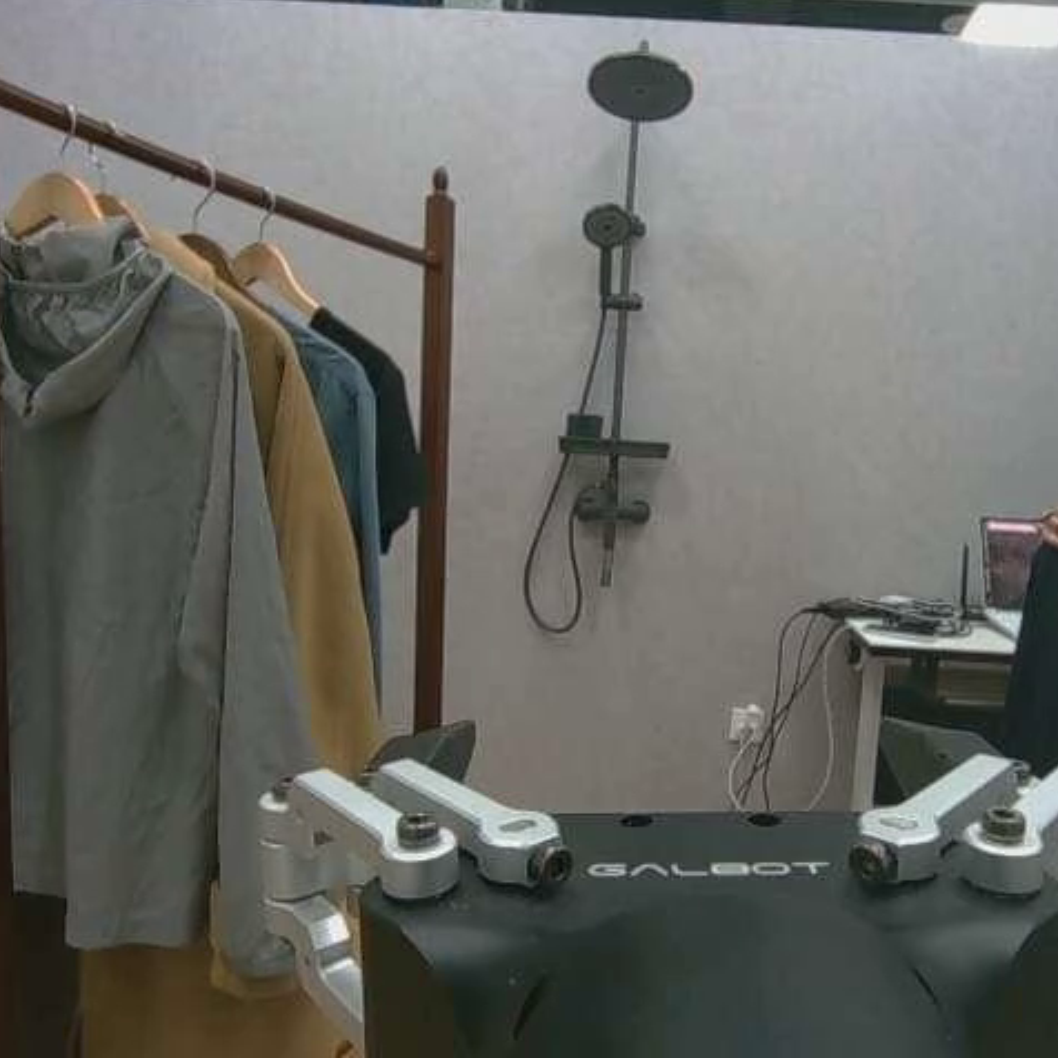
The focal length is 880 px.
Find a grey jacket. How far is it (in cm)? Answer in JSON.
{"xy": [154, 690], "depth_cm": 84.5}
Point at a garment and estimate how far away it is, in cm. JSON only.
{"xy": [401, 467], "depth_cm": 105.7}
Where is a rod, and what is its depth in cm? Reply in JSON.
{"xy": [312, 218], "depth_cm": 119.0}
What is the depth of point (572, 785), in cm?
241.0
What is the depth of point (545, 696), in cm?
238.8
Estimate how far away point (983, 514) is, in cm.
231.5
